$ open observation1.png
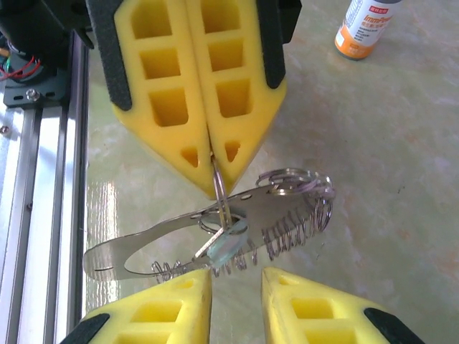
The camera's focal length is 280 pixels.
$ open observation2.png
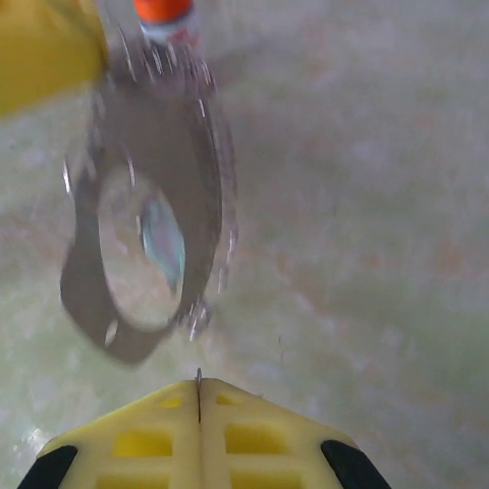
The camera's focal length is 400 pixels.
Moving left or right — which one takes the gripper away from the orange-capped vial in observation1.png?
Left.
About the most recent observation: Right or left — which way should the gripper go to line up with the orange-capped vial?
Left.
